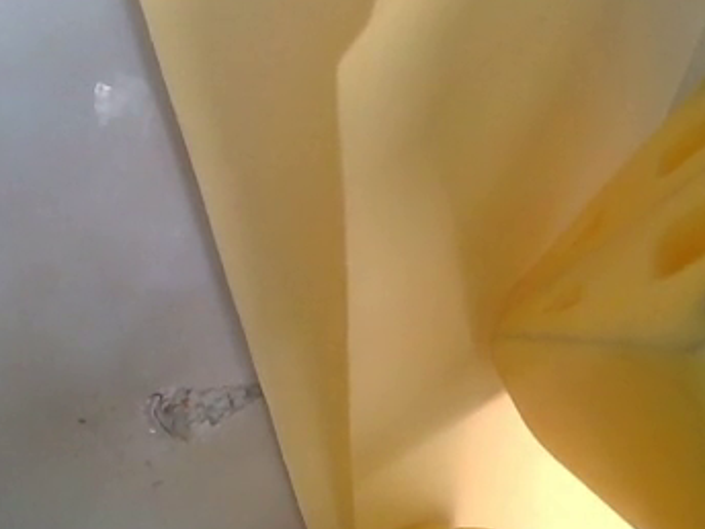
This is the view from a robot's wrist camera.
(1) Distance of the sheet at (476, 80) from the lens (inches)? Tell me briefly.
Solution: The camera is 3.5 inches from the sheet at (476, 80).
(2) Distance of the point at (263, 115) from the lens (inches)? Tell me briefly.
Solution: The camera is 3.1 inches from the point at (263, 115).
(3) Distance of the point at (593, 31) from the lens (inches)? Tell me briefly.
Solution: The camera is 3.8 inches from the point at (593, 31).
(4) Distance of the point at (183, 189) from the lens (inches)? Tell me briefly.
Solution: The camera is 3.0 inches from the point at (183, 189).
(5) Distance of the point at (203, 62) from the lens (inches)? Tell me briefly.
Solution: The camera is 3.0 inches from the point at (203, 62).
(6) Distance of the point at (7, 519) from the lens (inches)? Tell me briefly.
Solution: The camera is 2.9 inches from the point at (7, 519).
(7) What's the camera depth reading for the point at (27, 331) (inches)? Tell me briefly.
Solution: The depth is 2.8 inches.
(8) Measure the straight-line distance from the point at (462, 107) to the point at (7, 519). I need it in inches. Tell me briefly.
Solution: It's about 2.4 inches.
